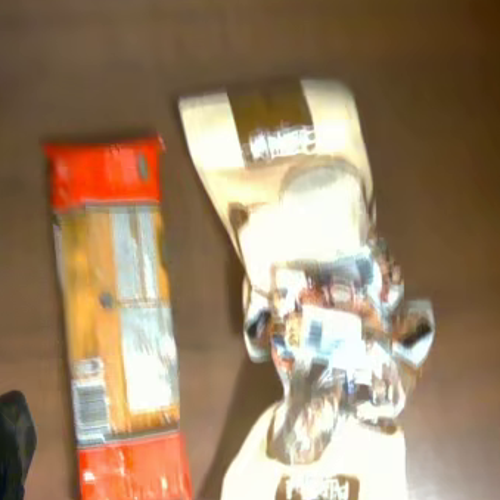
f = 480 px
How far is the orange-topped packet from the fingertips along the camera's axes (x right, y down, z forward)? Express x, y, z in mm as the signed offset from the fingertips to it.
(-133, -89, 293)
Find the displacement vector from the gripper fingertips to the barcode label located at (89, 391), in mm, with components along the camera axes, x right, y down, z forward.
(-135, 78, 263)
